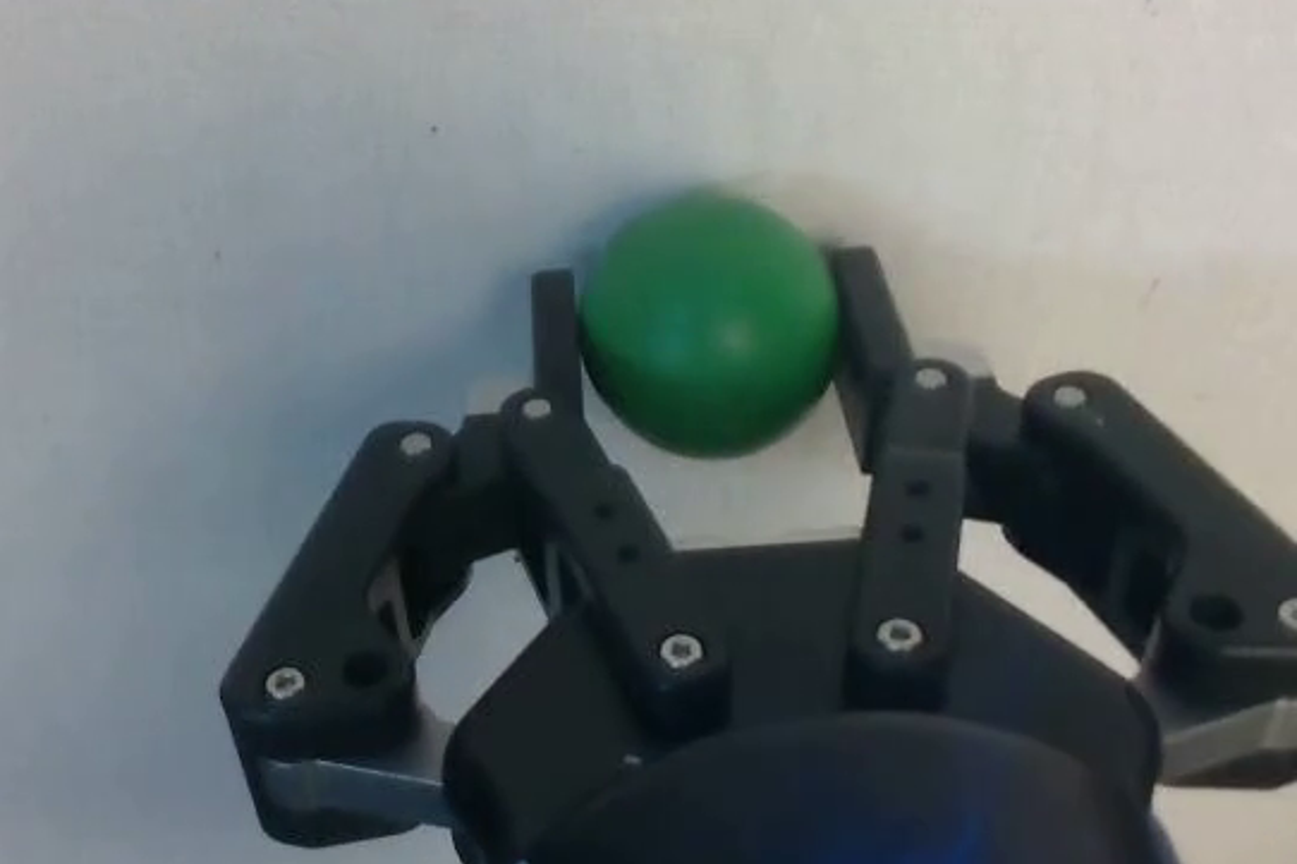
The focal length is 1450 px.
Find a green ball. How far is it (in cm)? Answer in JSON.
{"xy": [707, 321], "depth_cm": 23.4}
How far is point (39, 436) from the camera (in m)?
0.295
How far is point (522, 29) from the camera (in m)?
0.234
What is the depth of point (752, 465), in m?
0.291
